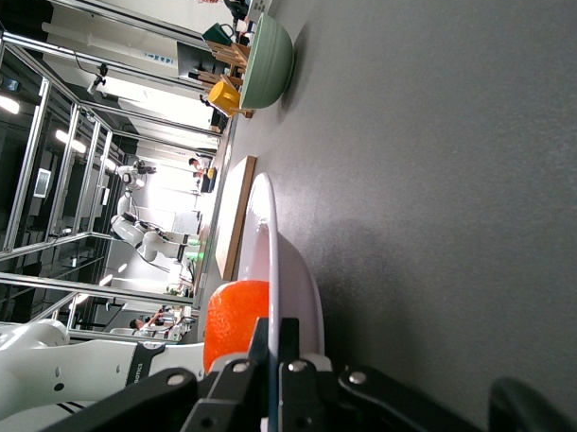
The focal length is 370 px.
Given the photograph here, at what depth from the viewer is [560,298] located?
0.087 meters

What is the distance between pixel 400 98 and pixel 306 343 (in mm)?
128

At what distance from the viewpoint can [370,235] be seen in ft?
0.616

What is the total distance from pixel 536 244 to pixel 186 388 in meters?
0.107

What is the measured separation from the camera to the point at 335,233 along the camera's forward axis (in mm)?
233

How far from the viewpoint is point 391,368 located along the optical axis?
0.148 metres

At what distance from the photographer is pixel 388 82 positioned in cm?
20.4

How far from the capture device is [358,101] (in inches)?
9.50

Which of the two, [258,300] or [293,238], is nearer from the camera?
[258,300]

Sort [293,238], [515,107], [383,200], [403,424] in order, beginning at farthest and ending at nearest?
[293,238]
[383,200]
[515,107]
[403,424]

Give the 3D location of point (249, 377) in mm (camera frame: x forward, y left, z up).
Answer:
(113, 12, -50)

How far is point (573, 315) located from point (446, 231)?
5.2cm

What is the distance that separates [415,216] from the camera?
0.502 ft

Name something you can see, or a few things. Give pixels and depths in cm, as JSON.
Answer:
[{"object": "plate", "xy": [293, 268], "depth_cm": 17.5}, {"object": "orange", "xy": [236, 318], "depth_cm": 18.4}]

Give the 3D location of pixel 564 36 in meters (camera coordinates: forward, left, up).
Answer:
(0.101, -0.078, 0.051)

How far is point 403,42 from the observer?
19.6cm

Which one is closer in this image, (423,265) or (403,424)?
(403,424)

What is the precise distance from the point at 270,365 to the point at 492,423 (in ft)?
0.230
